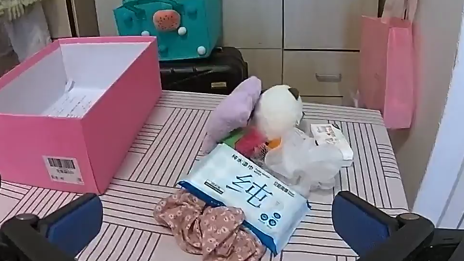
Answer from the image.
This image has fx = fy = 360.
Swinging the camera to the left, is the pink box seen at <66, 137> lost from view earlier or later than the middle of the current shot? Later
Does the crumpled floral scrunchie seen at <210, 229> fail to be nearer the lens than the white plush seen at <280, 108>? No
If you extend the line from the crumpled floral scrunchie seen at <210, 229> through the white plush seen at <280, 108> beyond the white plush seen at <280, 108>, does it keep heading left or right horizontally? Right
